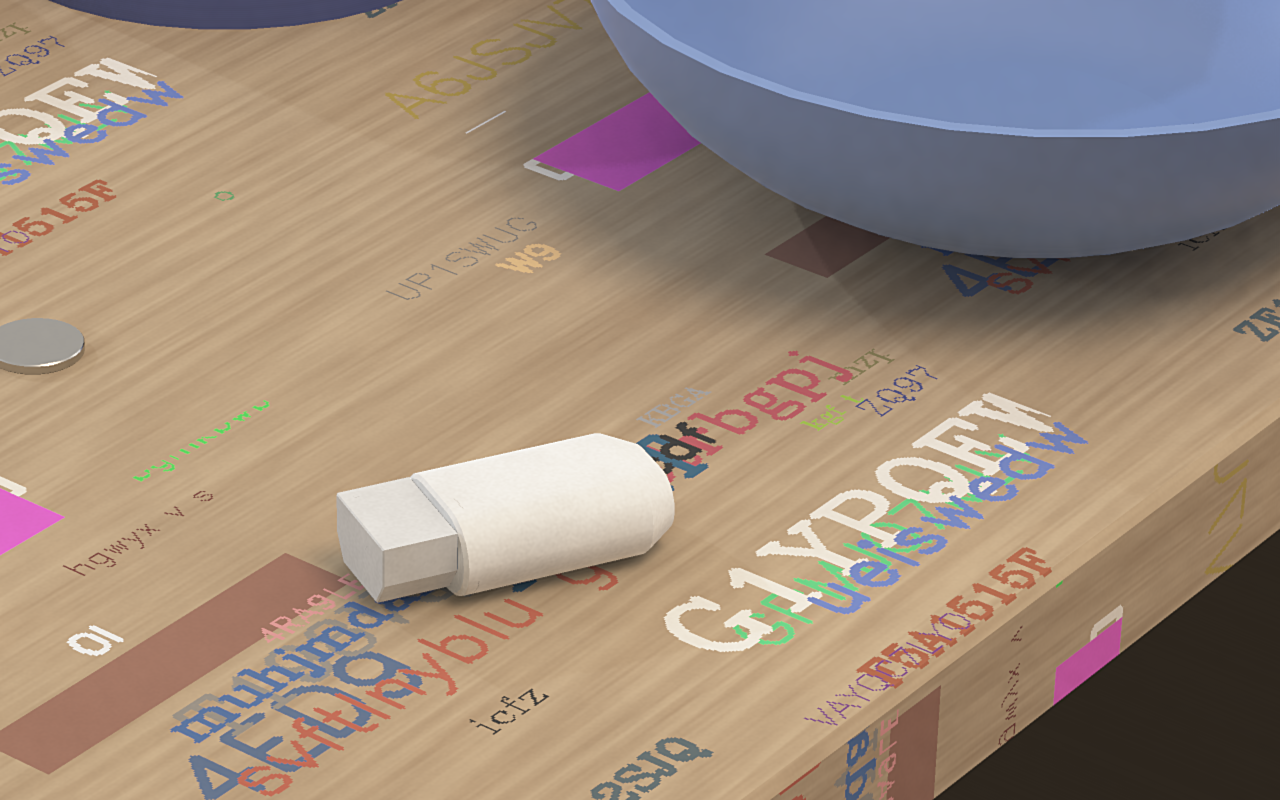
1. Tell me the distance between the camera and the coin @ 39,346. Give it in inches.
37.1 inches.
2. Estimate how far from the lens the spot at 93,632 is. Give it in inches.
34.0 inches.
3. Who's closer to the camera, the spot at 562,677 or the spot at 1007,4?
The spot at 562,677.
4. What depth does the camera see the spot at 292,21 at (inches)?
42.0 inches.
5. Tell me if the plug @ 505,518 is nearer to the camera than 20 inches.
No.
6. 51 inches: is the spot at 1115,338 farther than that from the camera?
No.
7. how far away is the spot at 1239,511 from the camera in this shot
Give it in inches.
37.0 inches.
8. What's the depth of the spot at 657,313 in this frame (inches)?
38.0 inches.
